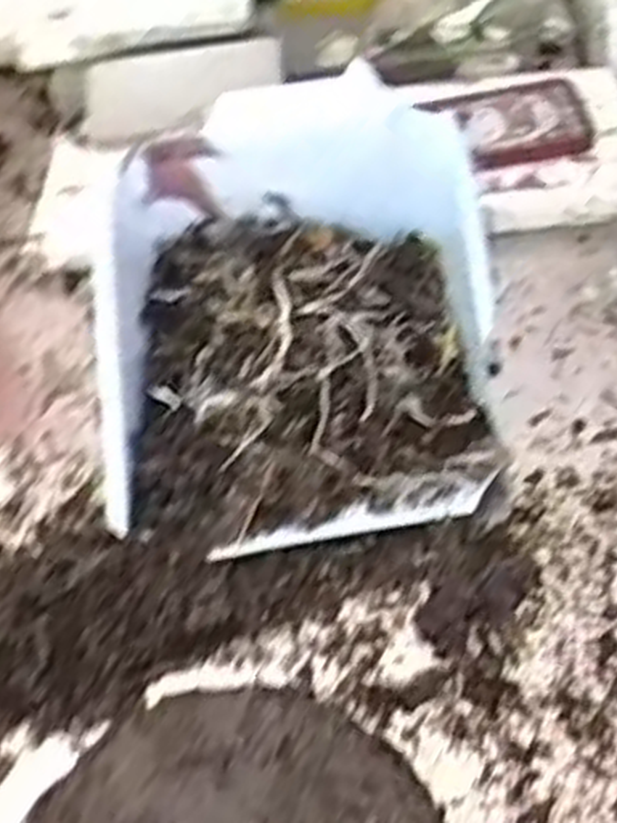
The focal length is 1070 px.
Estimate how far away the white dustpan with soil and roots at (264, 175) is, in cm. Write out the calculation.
Opposite edges: (282, 83), (282, 548)
Actual span ≈ 28.2 cm
Span in pixels = 548 - 83 = 465 px
Distance = focal length × actual span / span in pixels = 1070 × 28.2 / 465 = 64.9 cm
